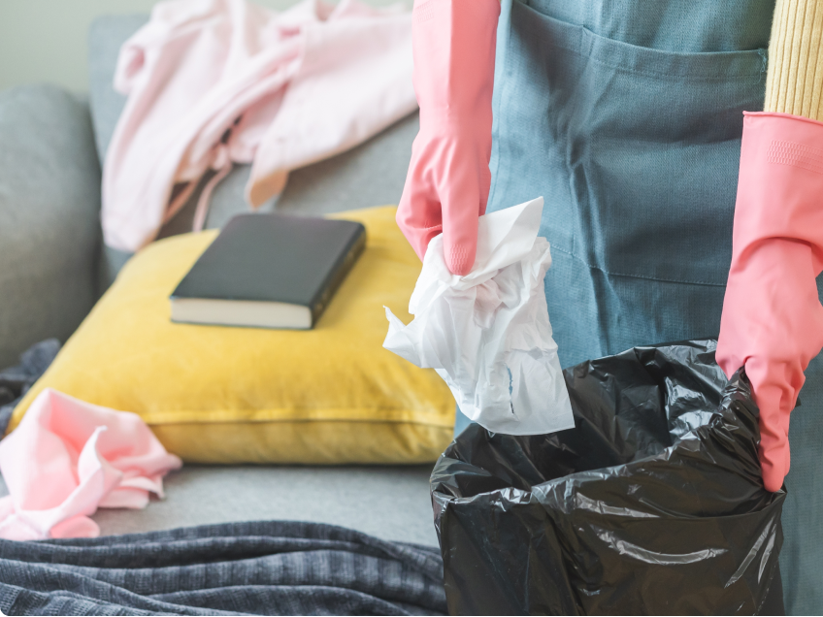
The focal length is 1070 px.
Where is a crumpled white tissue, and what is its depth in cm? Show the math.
Pixel: (491, 329)
Edges: (480, 216), (508, 435)
Apparent size = √((508 − 480)² + (435 − 216)²) = 221 px
Actual size ≈ 15.2 cm
Distance from the camera = focal length × actual size ÷ apparent size = 1070 × 15.2 ÷ 221 = 73.6 cm
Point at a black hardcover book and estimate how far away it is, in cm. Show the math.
Pixel: (269, 272)
Edges: (169, 305), (365, 238)
Apparent size = √((365 − 169)² + (305 − 238)²) = 207 px
Actual size ≈ 21.5 cm
Distance from the camera = focal length × actual size ÷ apparent size = 1070 × 21.5 ÷ 207 = 111.1 cm
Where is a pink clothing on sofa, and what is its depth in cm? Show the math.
Pixel: (246, 96)
Edges: (105, 158), (411, 27)
Apparent size = √((411 − 105)² + (158 − 27)²) = 333 px
Actual size ≈ 42.3 cm
Distance from the camera = focal length × actual size ÷ apparent size = 1070 × 42.3 ÷ 333 = 135.9 cm
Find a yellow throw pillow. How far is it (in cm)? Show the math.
Pixel: (262, 368)
Edges: (59, 352), (448, 390)
Apparent size = √((448 − 59)² + (390 − 352)²) = 391 px
Actual size ≈ 39.1 cm
Distance from the camera = focal length × actual size ÷ apparent size = 1070 × 39.1 ÷ 391 = 107.0 cm
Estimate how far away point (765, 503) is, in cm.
74.4
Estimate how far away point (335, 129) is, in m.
1.332
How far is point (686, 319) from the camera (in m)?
0.829
